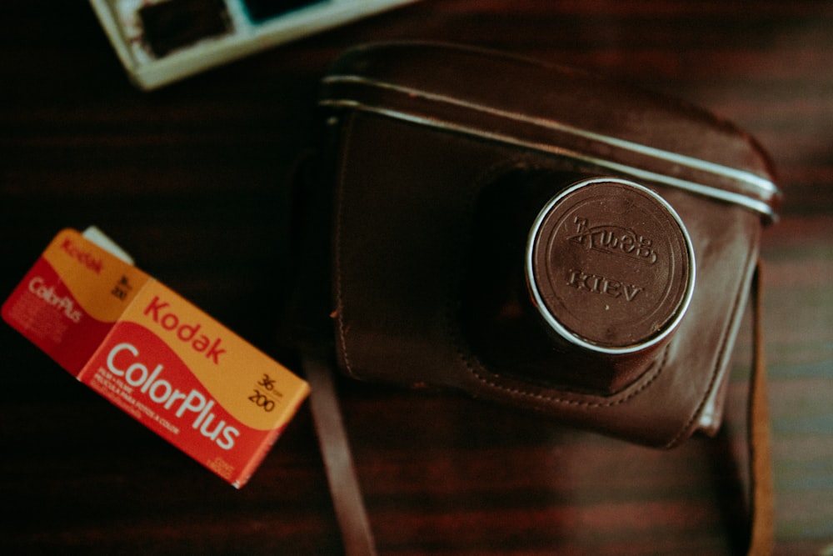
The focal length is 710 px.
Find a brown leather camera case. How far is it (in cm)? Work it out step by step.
Location: (507, 150)
Edges: (334, 153), (740, 313)
Size in the image = sqrt((740 - 334)^2 + (313 - 153)^2) = 436 px
True size: about 14.0 cm
Distance from the camera = focal length * true size / size in the image = 710 * 14.0 / 436 = 22.8 cm
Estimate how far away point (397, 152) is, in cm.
22.5
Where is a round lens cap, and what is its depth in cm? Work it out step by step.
Location: (611, 265)
Edges: (572, 185), (649, 345)
Size in the image = sqrt((649 - 572)^2 + (345 - 185)^2) = 178 px
True size: about 4.7 cm
Distance from the camera = focal length * true size / size in the image = 710 * 4.7 / 178 = 18.7 cm
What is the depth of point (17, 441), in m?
0.248
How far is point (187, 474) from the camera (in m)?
0.252
